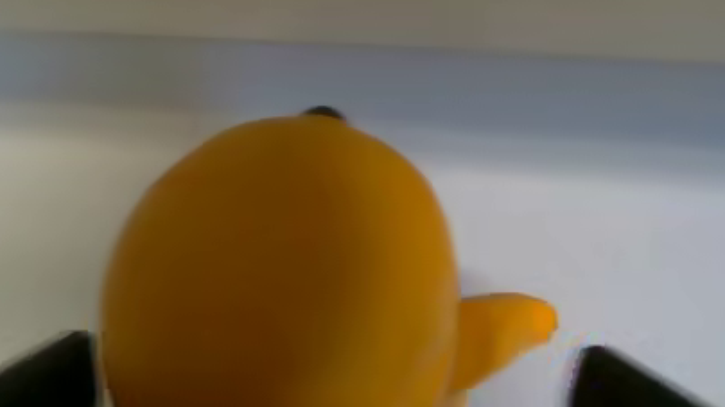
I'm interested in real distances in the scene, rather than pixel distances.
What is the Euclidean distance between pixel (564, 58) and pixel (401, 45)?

2.8 inches

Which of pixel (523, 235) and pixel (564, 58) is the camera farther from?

pixel (564, 58)

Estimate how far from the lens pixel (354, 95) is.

10.0 inches

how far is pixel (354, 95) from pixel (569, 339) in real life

5.1 inches

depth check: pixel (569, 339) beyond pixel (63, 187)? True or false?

false

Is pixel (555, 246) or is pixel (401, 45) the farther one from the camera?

pixel (401, 45)

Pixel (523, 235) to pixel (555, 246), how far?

0.5 inches

